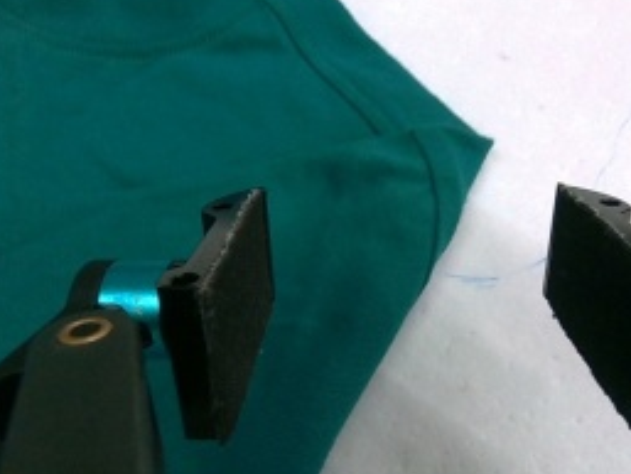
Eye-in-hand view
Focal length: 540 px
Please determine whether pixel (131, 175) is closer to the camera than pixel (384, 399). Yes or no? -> No.
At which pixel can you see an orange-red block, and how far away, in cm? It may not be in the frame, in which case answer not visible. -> not visible
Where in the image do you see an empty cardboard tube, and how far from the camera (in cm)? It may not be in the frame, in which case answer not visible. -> not visible
